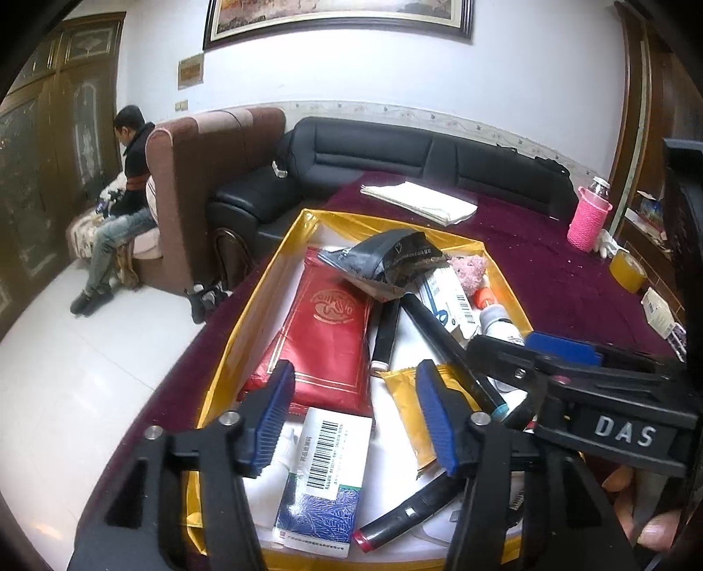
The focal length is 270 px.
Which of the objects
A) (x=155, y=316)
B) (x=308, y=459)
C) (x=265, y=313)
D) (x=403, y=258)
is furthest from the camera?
(x=155, y=316)

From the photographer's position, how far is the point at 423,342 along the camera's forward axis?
0.219 m

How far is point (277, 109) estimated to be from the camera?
141.5 cm

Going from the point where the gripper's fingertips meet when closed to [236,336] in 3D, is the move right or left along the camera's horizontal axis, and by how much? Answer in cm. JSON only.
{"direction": "left", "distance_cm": 7.0}

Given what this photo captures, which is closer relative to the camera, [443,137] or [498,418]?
[498,418]

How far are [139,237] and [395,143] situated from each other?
4.952ft

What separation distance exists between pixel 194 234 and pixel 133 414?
0.865 m

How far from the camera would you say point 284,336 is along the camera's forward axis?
0.175m

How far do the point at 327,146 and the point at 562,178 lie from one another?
1460 millimetres

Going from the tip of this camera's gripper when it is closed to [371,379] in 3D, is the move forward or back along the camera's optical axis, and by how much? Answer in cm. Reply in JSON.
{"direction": "forward", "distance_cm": 5.8}

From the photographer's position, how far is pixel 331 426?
12.1cm

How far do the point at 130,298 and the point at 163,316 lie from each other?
37.4 centimetres

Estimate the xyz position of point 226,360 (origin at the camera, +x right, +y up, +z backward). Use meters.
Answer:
(-0.071, -0.036, -0.139)

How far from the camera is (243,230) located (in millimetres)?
1139

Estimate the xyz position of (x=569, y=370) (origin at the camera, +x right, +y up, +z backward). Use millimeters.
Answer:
(76, -25, -69)

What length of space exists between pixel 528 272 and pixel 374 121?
1.527 meters

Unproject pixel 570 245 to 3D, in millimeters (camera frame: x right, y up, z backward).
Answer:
(514, 124, -471)

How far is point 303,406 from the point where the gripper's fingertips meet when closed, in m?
0.045

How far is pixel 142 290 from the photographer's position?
1.315 m

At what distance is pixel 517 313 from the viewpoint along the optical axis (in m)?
0.213

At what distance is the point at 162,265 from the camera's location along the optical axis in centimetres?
118.0

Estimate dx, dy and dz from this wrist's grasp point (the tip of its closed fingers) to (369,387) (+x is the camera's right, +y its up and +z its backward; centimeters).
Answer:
(1.2, -2.4, -4.0)

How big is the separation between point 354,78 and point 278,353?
5.875 ft

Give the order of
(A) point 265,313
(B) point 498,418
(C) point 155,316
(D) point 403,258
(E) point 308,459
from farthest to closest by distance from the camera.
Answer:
1. (C) point 155,316
2. (D) point 403,258
3. (A) point 265,313
4. (B) point 498,418
5. (E) point 308,459

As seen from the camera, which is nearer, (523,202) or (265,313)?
(265,313)

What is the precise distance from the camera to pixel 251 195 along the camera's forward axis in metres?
1.133

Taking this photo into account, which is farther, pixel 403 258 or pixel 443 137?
pixel 443 137
